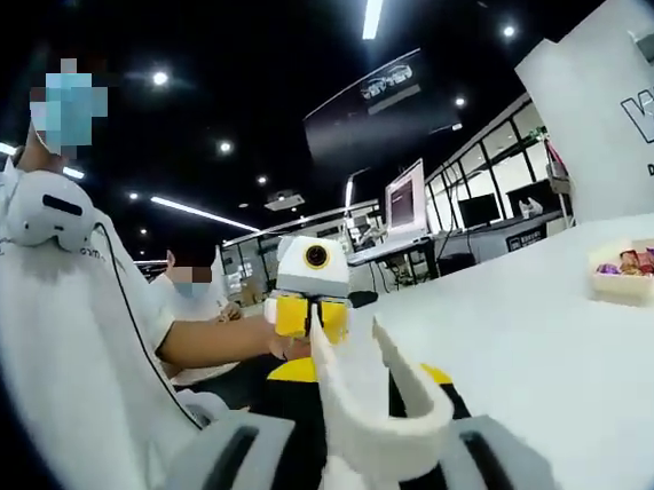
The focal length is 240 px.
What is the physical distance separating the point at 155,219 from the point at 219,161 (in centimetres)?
212.7

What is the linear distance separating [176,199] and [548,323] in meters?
5.09

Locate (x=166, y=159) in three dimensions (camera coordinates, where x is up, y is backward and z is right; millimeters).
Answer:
(1231, -2797, -2377)

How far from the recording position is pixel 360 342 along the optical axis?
14.14 inches

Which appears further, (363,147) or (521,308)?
(363,147)

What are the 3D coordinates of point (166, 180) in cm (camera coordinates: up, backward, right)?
(107.1, -328.3, -271.0)

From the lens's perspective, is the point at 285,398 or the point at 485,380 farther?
the point at 485,380

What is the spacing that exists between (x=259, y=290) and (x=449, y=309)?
5.93 meters

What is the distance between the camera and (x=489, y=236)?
186.6cm

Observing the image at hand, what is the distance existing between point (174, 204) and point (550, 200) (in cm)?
573.9

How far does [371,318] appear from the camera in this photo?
0.47 m

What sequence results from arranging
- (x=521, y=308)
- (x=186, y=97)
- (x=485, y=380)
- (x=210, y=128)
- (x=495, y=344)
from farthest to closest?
(x=210, y=128) → (x=186, y=97) → (x=521, y=308) → (x=495, y=344) → (x=485, y=380)

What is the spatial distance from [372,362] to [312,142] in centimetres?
91.2

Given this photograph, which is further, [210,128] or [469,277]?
[210,128]

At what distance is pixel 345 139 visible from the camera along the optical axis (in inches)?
33.68

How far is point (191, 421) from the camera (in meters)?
0.27

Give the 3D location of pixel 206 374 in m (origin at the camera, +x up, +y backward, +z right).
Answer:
(-0.433, -0.663, -0.424)

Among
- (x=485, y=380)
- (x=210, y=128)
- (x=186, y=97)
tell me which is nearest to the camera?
(x=485, y=380)

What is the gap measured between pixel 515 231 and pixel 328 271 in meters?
2.15

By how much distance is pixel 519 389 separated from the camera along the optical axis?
0.395 feet

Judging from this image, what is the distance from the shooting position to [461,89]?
96.91 inches

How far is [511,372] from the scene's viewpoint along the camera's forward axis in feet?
0.48

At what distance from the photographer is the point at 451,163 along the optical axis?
4.63 metres
